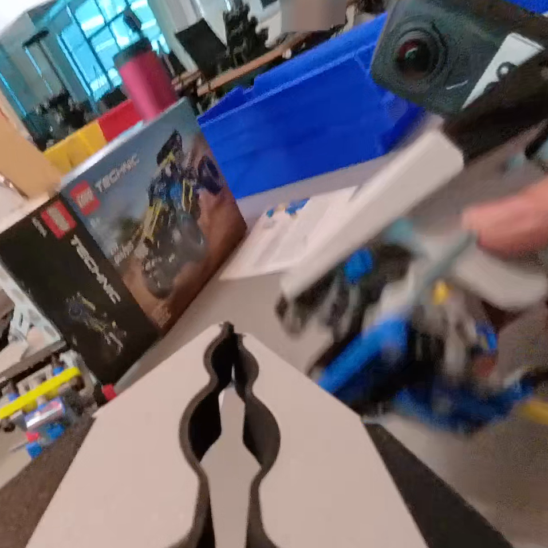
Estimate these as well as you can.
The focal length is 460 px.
(1) the depth at the surface at (38, 338)? Roughly is fine.
Solution: Approx. 0.52m
(2) Find the distance between the surface at (165, 399) and the camera. Roughly is fine.
Solution: Approx. 0.10m
(3) which of the surface at (432, 286) and the surface at (56, 544) does the camera see from farther away
Solution: The surface at (432, 286)
(4) From the camera, how far is the surface at (241, 54)? Roughly is fine.
Solution: Approx. 3.42m
(5) Depth comparison between the surface at (523, 144) and the surface at (220, 239): which is farther?
Solution: The surface at (220, 239)
(6) What's the as-the-crow-flies distance from the surface at (432, 286) to the surface at (38, 338)? Roughly is fine.
Solution: Approx. 0.51m
(7) distance the surface at (523, 144) and the surface at (220, 239)
Roughly is fine.
Solution: Approx. 0.35m
